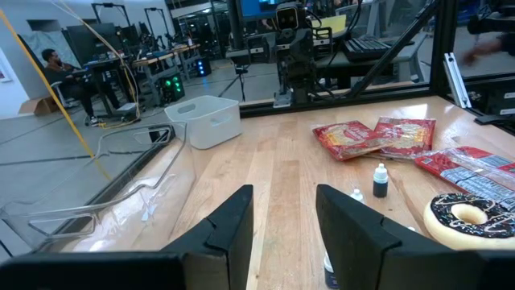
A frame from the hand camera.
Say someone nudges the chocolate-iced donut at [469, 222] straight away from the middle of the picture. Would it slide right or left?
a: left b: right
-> b
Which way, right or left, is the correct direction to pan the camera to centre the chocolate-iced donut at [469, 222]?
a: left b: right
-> b
